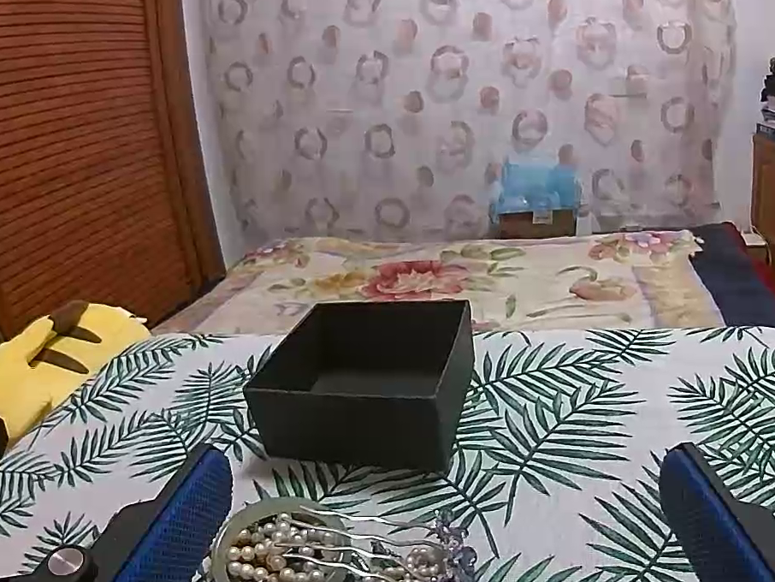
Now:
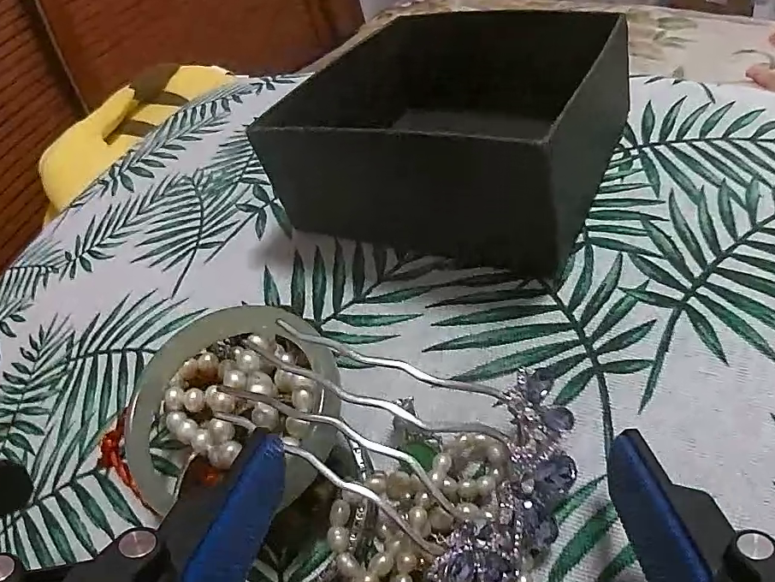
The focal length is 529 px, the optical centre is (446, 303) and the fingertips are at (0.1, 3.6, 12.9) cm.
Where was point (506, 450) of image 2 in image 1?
[440, 551]
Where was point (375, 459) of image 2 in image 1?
[371, 564]
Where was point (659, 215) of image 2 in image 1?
[499, 426]
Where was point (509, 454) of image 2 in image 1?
[442, 552]
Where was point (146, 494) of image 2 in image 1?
out of view
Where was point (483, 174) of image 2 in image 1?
[397, 418]
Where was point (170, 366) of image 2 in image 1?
[228, 540]
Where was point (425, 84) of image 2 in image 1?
[332, 354]
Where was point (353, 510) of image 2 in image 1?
out of view
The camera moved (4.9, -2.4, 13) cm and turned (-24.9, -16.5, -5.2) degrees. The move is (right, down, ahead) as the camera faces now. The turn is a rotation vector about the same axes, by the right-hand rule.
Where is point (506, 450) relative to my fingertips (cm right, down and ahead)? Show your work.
Match in image 1: (440, 551)
Lens distortion: too large to triangulate
Depth by eye ≈ 12.8 cm
Right of the camera ≈ 1.5 cm
Down from the camera ≈ 3.7 cm
From the fingertips = (right, down, depth) - fingertips = (1.5, 3.7, 12.8) - (0.1, 3.6, 12.9) = (1.4, 0.1, -0.1) cm
Would the fingertips close on that exact spot? yes
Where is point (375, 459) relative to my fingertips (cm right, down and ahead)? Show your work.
Match in image 1: (371, 564)
Lens distortion: too large to triangulate
Depth by eye ≈ 14.1 cm
Right of the camera ≈ -2.0 cm
Down from the camera ≈ 4.3 cm
From the fingertips = (right, down, depth) - fingertips = (-2.0, 4.3, 14.1) - (0.1, 3.6, 12.9) = (-2.1, 0.7, 1.2) cm
Would the fingertips close on that exact spot? maybe
